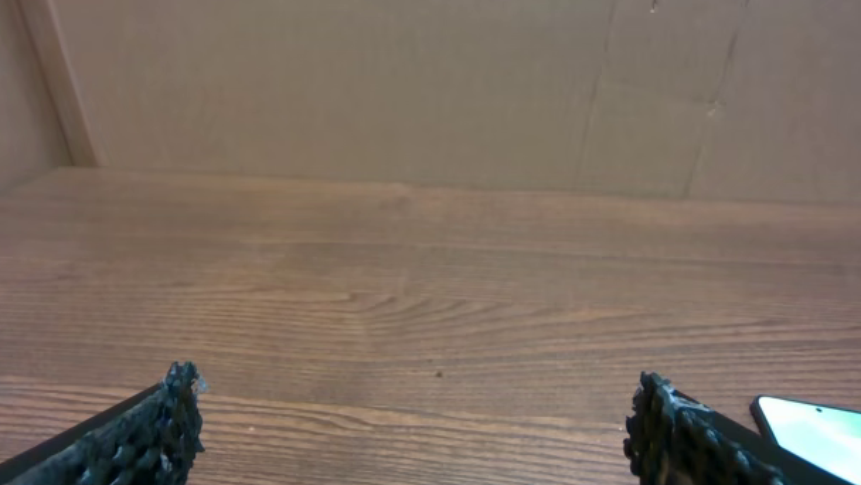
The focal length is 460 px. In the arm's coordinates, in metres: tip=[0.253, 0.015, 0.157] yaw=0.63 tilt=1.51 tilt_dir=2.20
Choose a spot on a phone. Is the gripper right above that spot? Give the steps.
Phone: at (824, 433)
Spot straight below the gripper: below the image
Offset right in the image ≈ 0.258 m
Offset up in the image ≈ 0.123 m
Image right, in the arm's axes = (cos(yaw), sin(yaw)) = (cos(0.63), sin(0.63)) = (0.808, 0.589)
Image up, in the arm's axes = (-sin(yaw), cos(yaw)) = (-0.589, 0.808)
Move = offset right * image right + offset up * image up = 0.258 * (0.808, 0.589) + 0.123 * (-0.589, 0.808) = (0.136, 0.251) m
Goal = tip + move = (0.253, 0.015) + (0.136, 0.251) = (0.389, 0.266) m
Distance to move = sqrt(0.136^2 + 0.251^2) = 0.285 m
Lined up (within 0.02 m)? 0.285 >= 0.02, so no
